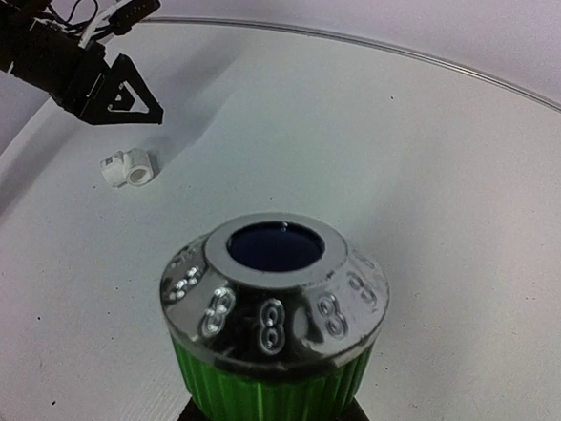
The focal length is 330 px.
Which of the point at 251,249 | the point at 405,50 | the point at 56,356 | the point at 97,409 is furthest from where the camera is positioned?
the point at 405,50

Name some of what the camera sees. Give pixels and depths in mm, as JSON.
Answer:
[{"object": "chrome-capped round knob", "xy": [277, 325], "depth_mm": 47}]

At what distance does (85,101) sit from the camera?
0.802 ft

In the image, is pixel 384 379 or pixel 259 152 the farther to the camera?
pixel 259 152

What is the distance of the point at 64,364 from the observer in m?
0.27

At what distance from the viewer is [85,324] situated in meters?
0.29

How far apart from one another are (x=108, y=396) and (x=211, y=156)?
28.6cm

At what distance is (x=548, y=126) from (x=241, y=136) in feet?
1.32

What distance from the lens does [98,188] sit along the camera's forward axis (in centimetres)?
38.5

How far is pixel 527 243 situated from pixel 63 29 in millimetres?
491

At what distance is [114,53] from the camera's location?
0.57 m

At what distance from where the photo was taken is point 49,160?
44.0 centimetres

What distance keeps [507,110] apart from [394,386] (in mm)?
357

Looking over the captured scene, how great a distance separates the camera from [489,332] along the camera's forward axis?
0.761 ft

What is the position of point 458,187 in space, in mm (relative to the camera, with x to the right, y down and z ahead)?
(183, -23, 305)

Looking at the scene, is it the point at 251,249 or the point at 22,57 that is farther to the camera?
the point at 22,57

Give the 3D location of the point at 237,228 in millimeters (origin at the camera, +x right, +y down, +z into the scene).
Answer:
(-9, 4, 67)

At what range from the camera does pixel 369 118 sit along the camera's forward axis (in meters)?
0.37
